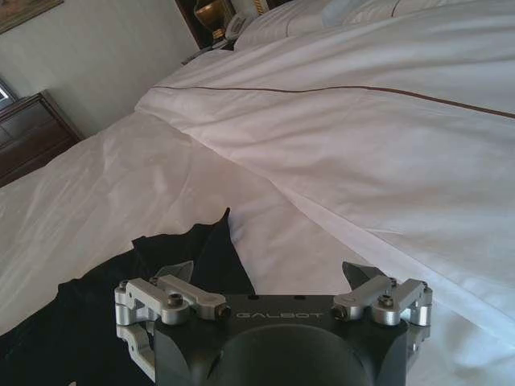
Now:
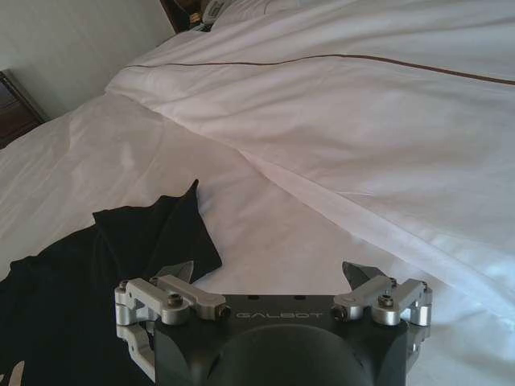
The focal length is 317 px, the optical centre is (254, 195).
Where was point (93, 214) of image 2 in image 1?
[133, 241]
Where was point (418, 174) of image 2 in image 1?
[447, 214]
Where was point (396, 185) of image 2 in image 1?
[425, 225]
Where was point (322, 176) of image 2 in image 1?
[351, 212]
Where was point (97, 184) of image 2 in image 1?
[133, 208]
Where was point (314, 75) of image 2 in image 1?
[340, 107]
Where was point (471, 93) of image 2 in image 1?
[500, 132]
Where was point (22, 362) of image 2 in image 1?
[74, 382]
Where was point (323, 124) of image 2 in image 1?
[350, 158]
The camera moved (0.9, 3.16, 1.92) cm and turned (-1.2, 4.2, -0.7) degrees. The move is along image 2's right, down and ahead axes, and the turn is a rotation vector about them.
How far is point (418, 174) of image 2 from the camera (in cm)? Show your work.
Match in image 1: (447, 214)
Lens distortion: small
Without the rotation = (447, 214) rotated by (1.2, -4.2, 0.7) degrees = (416, 209)
Shift in y = 209 - 174 = 35 px
Pixels from centre = 209 - 195 = 14 px
Depth = (focal length × move down - pixels from centre × move ahead) / shift = (317 × 3.16 - 14 × 1.92) / 35 = (1001.72 - 26.88) / 35 = 974.84 / 35 = 27.9 cm
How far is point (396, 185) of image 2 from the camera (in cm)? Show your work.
Match in image 1: (425, 225)
Lens distortion: small
Without the rotation = (425, 225) rotated by (1.2, -4.2, 0.7) degrees = (396, 219)
Shift in y = 219 - 185 = 34 px
Pixels from centre = 219 - 195 = 24 px
Depth = (focal length × move down - pixels from centre × move ahead) / shift = (317 × 3.16 - 24 × 1.92) / 34 = (1001.72 - 46.08) / 34 = 955.64 / 34 = 28.1 cm
